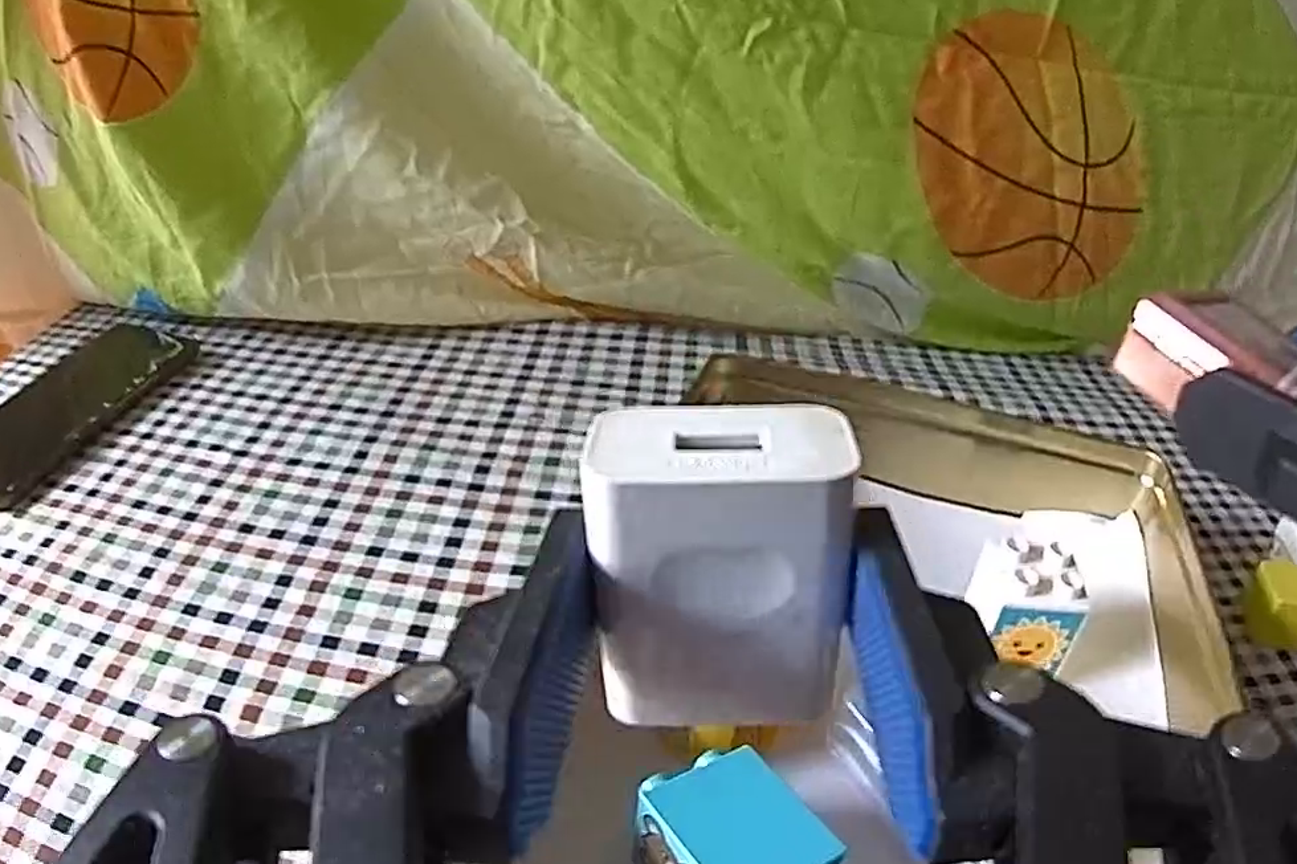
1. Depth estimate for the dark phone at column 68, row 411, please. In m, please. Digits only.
0.298
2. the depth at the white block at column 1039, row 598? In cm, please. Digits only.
22.6
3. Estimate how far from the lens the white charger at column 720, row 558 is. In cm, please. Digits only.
10.5
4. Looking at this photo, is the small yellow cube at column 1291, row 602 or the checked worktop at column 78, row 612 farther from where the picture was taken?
small yellow cube
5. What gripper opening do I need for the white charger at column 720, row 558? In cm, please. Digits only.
3.4
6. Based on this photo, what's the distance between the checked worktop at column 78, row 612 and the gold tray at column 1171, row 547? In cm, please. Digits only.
39.5
